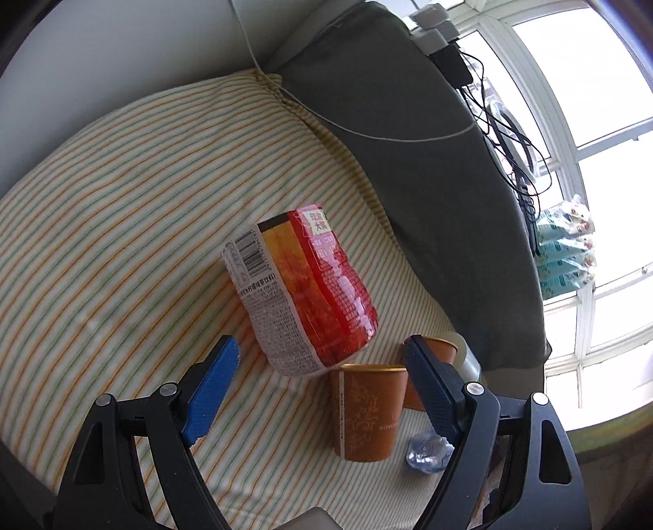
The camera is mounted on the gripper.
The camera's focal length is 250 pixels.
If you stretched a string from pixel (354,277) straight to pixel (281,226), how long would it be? approx 2.2 in
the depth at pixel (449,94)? The depth is 9.4 in.
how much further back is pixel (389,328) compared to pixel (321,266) 6.2 in farther.
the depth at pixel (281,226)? Close to 5.5 in.
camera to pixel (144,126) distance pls Somewhere near 6.0 in.
